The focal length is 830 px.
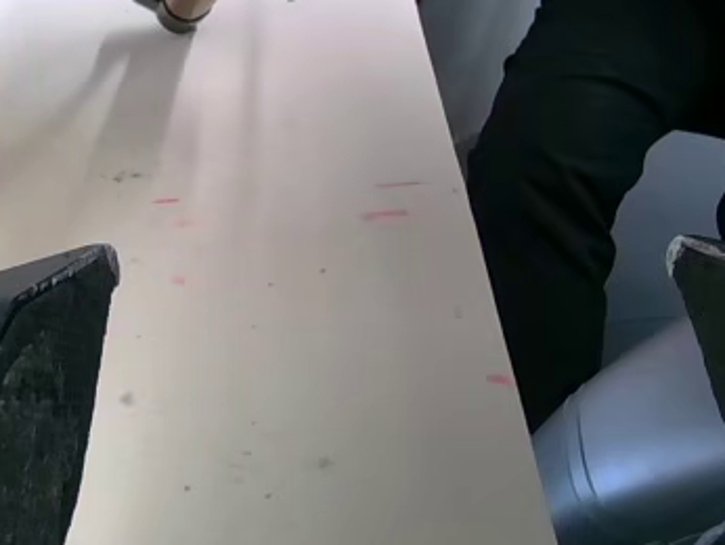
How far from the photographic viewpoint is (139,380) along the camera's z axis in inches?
10.85

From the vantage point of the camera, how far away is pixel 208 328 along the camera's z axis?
29.1 centimetres

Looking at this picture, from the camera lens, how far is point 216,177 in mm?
356

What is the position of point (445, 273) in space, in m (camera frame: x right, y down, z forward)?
(0.030, 0.000, 0.309)

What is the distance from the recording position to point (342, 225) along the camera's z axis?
0.33 m

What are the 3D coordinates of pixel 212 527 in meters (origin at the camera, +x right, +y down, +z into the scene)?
(-0.042, 0.070, 0.236)

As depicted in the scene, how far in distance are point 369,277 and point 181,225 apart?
82 millimetres

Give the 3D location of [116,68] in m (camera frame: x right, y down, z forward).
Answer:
(-0.131, -0.109, 0.427)

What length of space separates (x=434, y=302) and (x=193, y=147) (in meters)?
0.14

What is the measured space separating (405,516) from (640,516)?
220mm

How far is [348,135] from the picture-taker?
0.38 meters

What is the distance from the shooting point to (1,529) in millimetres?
69

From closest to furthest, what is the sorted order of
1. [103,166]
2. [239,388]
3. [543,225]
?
[239,388], [103,166], [543,225]

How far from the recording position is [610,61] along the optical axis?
2.750 feet

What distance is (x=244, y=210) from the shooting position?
338mm

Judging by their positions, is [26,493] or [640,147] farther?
[640,147]

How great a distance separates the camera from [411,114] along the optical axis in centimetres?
38.6

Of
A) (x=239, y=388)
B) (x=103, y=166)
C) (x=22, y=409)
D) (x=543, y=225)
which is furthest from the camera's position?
(x=543, y=225)

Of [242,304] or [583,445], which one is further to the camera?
[583,445]

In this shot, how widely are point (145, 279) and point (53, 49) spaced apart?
20.5cm

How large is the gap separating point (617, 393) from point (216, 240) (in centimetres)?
22.3

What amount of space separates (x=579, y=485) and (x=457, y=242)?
17.5cm

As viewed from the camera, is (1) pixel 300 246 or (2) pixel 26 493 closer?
(2) pixel 26 493
